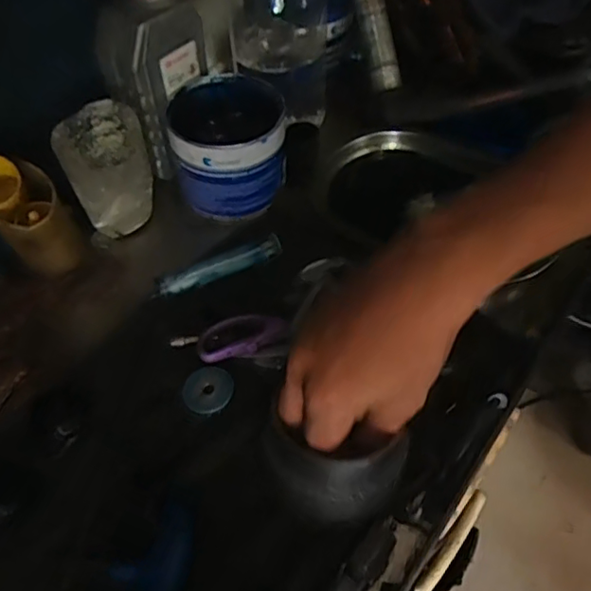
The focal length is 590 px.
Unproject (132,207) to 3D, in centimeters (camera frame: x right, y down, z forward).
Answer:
(-14.5, -7.7, 52.4)

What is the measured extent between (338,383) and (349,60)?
0.502 meters

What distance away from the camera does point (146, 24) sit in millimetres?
472

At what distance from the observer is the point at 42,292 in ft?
1.618

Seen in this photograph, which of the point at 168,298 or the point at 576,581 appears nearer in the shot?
the point at 168,298

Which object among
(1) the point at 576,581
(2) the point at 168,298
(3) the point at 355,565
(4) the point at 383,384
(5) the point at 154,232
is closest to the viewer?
(4) the point at 383,384

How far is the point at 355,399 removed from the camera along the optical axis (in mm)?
300

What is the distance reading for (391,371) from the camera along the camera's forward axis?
0.987 ft

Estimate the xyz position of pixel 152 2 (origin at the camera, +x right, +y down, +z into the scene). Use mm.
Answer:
(-117, -238, 482)

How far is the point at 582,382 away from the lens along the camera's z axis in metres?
1.401

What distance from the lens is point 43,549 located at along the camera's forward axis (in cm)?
36.3

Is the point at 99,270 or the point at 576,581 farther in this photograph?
the point at 576,581

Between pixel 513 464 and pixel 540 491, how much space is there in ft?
0.230

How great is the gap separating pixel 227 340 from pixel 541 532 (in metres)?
0.992

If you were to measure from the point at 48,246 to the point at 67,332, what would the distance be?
71 mm

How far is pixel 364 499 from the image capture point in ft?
1.102

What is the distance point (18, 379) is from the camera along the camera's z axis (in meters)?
0.445

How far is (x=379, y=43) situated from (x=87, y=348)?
397 millimetres

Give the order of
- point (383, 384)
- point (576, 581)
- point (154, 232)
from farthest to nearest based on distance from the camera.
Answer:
point (576, 581), point (154, 232), point (383, 384)

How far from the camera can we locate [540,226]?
0.301m

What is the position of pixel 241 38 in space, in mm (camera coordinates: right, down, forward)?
(-54, -258, 596)

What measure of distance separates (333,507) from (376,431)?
0.050 metres
